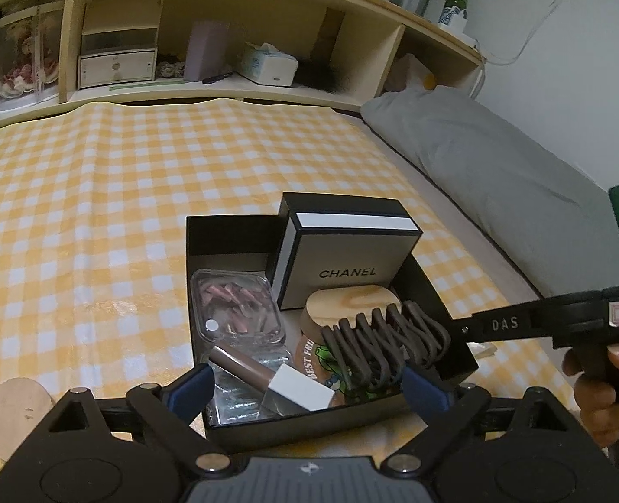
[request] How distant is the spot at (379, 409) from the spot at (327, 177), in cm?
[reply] approx. 34.4 centimeters
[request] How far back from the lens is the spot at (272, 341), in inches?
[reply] approx. 9.6 inches
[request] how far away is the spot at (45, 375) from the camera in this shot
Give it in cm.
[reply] approx. 16.6 centimeters
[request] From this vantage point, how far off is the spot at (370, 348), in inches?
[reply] approx. 8.2 inches
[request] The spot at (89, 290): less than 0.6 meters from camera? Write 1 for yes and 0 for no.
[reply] 1
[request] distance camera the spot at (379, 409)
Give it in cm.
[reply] approx. 18.3 centimeters
